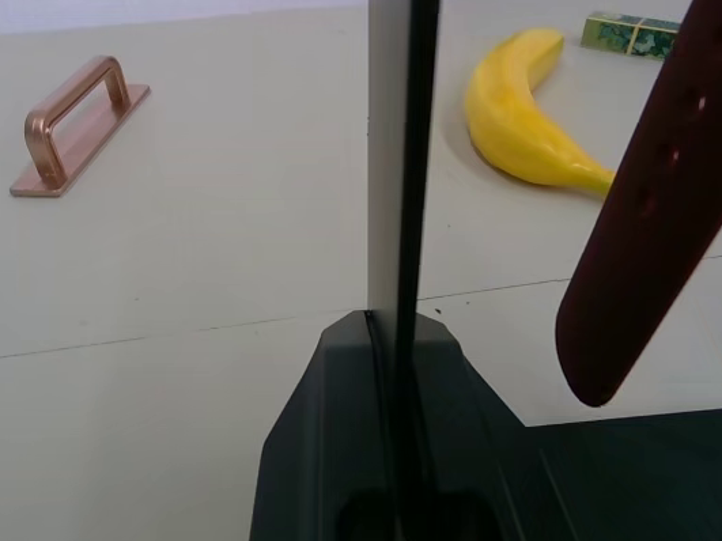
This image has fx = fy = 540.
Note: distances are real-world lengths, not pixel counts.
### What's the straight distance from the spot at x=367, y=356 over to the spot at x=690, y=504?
~0.134 m.

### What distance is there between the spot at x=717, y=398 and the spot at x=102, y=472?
~0.207 m.

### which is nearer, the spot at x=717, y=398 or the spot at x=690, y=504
The spot at x=690, y=504.

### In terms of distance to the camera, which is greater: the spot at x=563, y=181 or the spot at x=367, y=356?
The spot at x=563, y=181.

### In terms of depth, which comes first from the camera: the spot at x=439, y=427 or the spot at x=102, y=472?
The spot at x=439, y=427.

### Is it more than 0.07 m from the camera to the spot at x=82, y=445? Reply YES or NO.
YES.

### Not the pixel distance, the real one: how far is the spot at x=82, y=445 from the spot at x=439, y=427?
~0.157 m.

